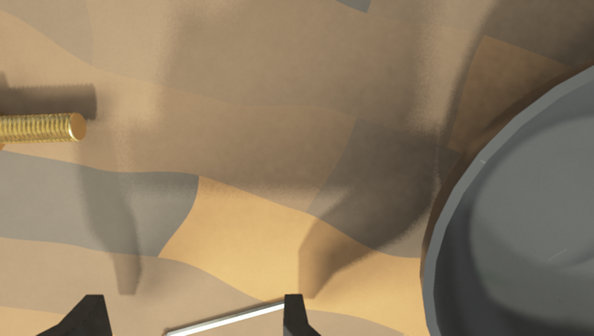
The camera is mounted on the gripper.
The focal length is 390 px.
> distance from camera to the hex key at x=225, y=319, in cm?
16.3 centimeters
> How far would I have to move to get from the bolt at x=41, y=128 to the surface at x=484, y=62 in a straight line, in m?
0.149 meters
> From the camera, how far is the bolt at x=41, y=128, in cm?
12.8 centimeters
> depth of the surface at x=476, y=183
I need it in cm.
13.6 centimeters
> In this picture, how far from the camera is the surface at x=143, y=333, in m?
0.170 meters
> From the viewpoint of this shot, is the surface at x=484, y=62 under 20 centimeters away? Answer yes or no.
Yes
